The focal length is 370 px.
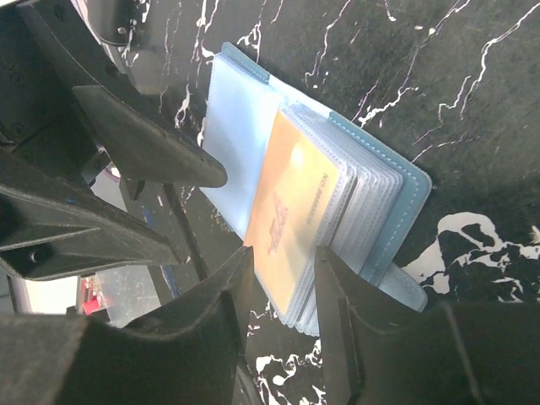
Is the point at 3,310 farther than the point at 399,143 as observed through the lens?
Yes

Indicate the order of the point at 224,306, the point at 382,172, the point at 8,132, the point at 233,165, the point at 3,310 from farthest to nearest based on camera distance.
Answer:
the point at 3,310 > the point at 233,165 > the point at 8,132 > the point at 382,172 > the point at 224,306

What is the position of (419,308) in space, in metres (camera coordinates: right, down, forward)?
(0.059, 0.041, 0.139)

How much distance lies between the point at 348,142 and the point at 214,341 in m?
0.102

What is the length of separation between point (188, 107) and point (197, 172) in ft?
0.338

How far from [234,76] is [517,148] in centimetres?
14.2

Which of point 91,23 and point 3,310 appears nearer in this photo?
point 91,23

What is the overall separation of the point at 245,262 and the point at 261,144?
0.275 feet

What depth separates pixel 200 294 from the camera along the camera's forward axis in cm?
9.3

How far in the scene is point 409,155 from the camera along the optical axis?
0.135 meters

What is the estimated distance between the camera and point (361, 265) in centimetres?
15.0

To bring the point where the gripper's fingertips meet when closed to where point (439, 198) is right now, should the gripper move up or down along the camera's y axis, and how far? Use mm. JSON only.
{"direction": "up", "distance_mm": 22}

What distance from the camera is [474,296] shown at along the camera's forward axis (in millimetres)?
122

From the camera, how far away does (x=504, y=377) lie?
0.029 meters

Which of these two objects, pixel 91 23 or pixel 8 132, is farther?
pixel 91 23

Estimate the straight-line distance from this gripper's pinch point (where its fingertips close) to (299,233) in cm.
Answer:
1.7

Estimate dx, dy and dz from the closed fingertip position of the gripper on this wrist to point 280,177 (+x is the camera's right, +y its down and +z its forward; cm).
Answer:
(-0.1, -3.2, 2.3)

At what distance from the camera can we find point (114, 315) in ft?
2.290

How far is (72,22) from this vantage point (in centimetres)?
18.2

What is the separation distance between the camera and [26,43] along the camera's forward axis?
6.91 inches

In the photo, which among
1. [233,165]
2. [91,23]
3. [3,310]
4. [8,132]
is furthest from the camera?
[3,310]

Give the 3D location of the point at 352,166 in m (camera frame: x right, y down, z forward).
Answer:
(0.030, -0.013, 0.132)

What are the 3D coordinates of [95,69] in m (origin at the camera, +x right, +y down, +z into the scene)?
(-0.086, -0.066, 0.185)

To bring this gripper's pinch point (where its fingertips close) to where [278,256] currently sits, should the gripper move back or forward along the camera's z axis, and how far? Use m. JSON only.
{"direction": "forward", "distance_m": 0.032}

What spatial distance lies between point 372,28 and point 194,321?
125mm

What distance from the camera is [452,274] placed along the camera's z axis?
12.8cm

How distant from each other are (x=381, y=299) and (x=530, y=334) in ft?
0.187
